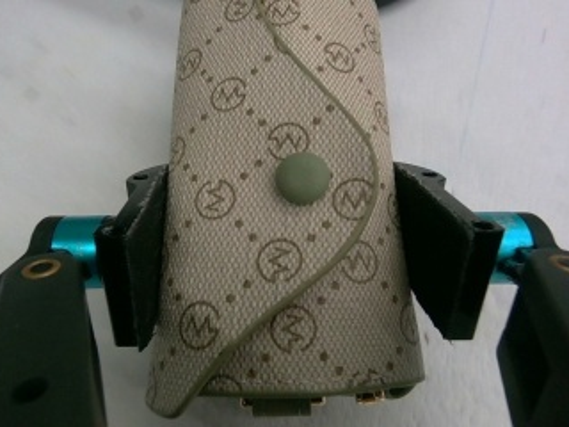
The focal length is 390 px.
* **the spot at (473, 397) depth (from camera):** 10.9 centimeters.
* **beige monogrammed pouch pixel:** (283, 221)
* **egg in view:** No.
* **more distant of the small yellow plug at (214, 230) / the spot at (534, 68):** No small yellow plug visible.
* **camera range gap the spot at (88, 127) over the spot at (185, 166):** 4.2 centimeters.
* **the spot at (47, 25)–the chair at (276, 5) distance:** Not found.
